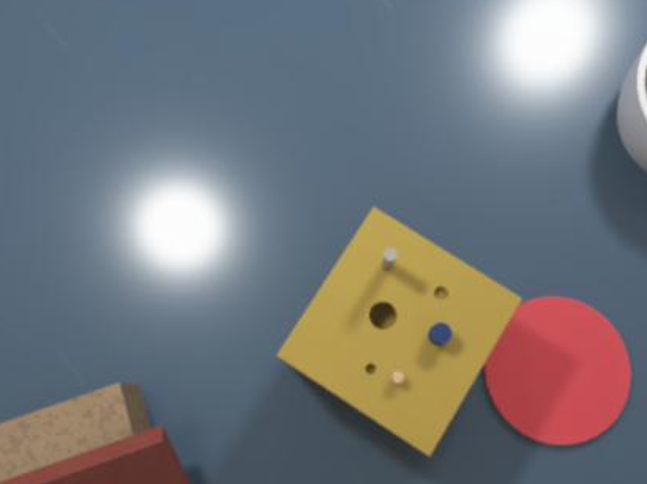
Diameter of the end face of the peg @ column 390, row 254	0.6cm
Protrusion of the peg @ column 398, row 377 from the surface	0.7cm
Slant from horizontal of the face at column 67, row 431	0°
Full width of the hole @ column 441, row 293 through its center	0.7cm
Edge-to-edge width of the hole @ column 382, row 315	1.4cm
